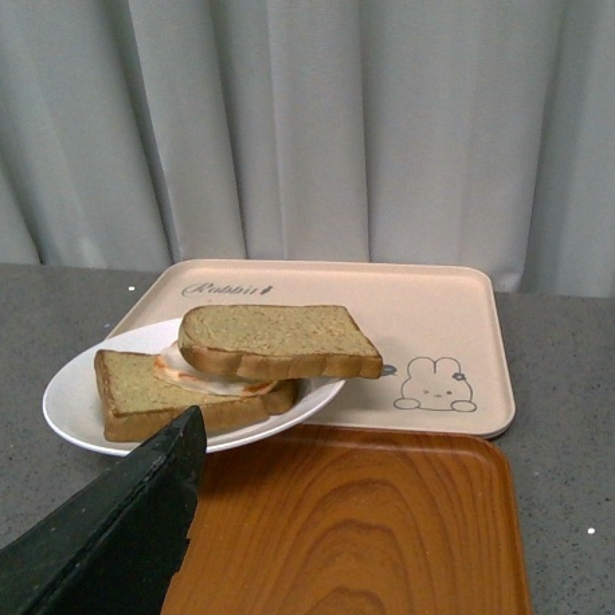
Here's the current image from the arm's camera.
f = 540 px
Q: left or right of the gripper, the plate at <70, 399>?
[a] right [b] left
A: b
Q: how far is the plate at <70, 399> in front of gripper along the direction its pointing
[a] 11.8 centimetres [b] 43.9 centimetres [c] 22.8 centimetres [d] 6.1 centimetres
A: c
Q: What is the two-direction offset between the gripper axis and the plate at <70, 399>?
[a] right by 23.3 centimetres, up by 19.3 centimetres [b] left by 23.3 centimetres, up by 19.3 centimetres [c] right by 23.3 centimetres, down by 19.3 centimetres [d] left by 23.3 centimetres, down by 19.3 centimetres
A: d
